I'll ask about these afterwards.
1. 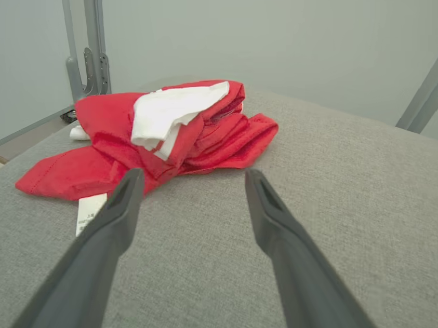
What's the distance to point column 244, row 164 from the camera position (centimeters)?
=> 25.5 cm
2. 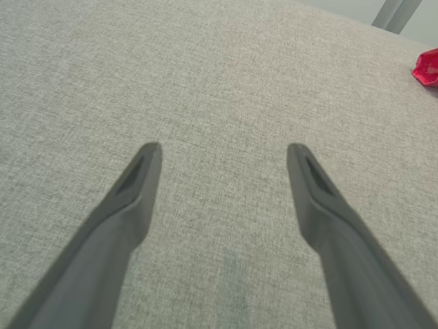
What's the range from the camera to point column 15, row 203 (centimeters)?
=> 14.0 cm
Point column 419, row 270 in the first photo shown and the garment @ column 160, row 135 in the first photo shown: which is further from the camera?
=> Point column 419, row 270 in the first photo shown
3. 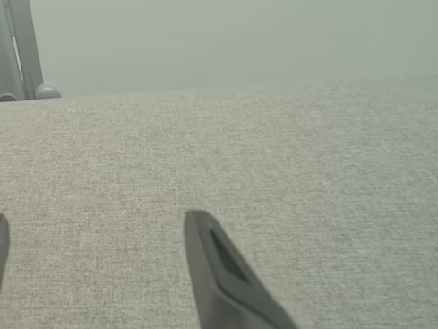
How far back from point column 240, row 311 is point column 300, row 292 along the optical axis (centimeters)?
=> 11.5 cm
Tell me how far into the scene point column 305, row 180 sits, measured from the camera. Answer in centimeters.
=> 26.3 cm
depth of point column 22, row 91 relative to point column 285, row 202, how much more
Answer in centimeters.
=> 39.9 cm
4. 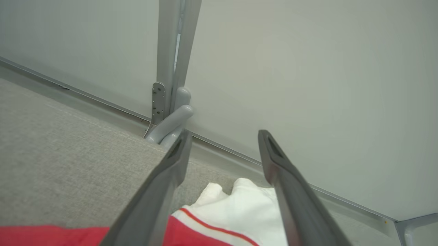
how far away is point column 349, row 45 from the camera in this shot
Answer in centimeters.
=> 27.9 cm
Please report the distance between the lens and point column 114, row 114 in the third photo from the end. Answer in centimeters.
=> 17.9 cm
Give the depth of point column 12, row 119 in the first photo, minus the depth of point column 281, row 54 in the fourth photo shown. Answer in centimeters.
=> 37.7 cm
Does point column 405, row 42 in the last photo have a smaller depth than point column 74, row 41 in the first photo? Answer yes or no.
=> Yes
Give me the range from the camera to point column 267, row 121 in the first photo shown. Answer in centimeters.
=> 31.1 cm
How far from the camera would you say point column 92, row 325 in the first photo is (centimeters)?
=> 5.9 cm
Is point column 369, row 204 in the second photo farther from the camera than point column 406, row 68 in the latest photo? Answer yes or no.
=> No
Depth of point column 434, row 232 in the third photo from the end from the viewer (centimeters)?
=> 17.7 cm
